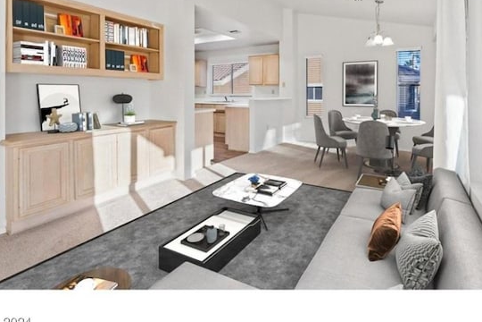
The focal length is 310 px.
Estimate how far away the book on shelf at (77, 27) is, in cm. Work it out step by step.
Endpoints: (76, 15), (78, 36)
Real size ≈ 22.4 cm
Apparent size = sqrt((78 - 76)^2 + (36 - 15)^2) = 21 px
Distance = focal length * real size / apparent size = 310 * 22.4 / 21 = 330.7 cm
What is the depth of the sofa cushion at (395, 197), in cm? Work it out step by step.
Endpoints: (382, 190), (413, 205)
Real size ≈ 24.9 cm
Apparent size = sqrt((413 - 382)^2 + (205 - 190)^2) = 34 px
Distance = focal length * real size / apparent size = 310 * 24.9 / 34 = 227.0 cm
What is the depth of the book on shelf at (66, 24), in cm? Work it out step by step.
Endpoints: (63, 13), (66, 34)
Real size ≈ 22.6 cm
Apparent size = sqrt((66 - 63)^2 + (34 - 13)^2) = 21 px
Distance = focal length * real size / apparent size = 310 * 22.6 / 21 = 333.6 cm
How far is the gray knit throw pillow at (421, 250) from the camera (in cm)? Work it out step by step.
Endpoints: (412, 221), (425, 289)
Real size ≈ 27.9 cm
Apparent size = sqrt((425 - 412)^2 + (289 - 221)^2) = 69 px
Distance = focal length * real size / apparent size = 310 * 27.9 / 69 = 125.3 cm
